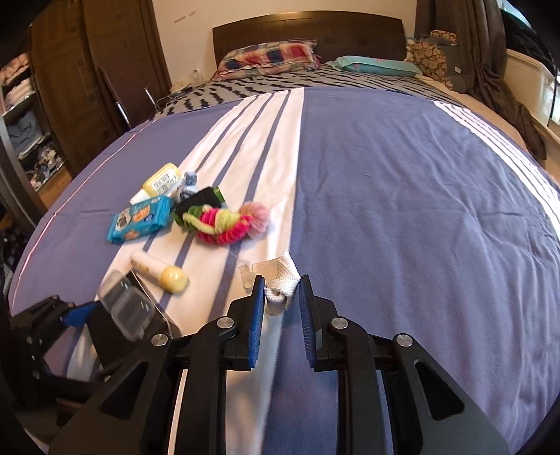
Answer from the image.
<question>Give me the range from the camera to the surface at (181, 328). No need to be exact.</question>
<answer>13 centimeters.</answer>
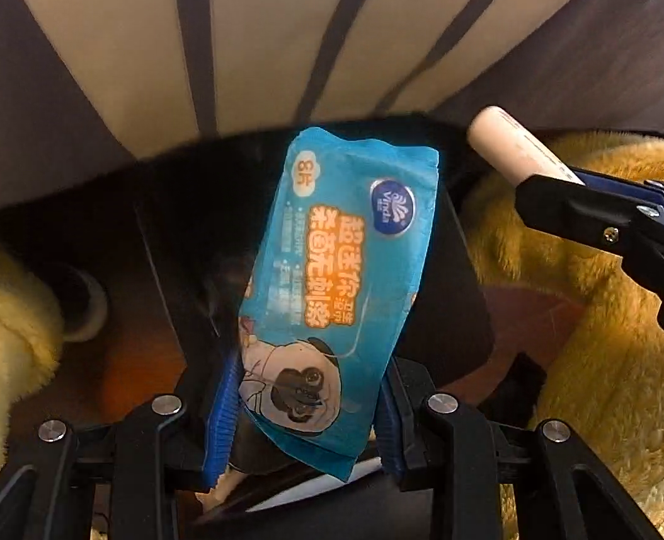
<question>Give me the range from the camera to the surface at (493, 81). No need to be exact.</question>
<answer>19 centimeters.</answer>
